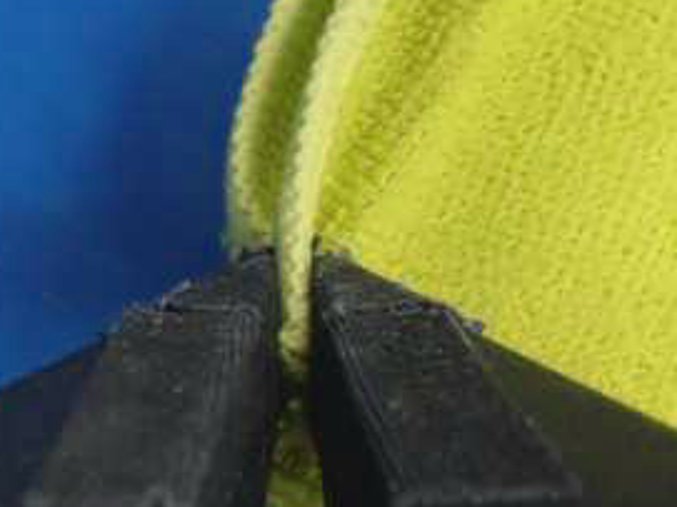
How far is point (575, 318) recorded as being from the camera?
0.182m

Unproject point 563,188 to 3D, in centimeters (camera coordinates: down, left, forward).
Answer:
(-0.7, -2.6, 18.3)

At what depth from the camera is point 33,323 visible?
0.194m

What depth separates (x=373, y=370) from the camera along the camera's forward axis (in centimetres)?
10.8

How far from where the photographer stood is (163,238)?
196 mm

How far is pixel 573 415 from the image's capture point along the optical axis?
0.317ft

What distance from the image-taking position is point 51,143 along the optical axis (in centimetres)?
20.1

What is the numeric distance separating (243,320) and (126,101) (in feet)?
0.278

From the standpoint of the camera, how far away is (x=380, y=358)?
111 millimetres

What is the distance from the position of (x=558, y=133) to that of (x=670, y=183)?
14 millimetres

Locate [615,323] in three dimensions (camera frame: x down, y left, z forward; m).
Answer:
(0.008, -0.031, 0.182)

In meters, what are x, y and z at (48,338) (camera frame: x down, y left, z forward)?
(0.010, 0.035, 0.193)

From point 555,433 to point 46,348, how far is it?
111mm

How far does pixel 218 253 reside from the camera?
7.68 inches

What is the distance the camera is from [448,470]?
0.286 feet
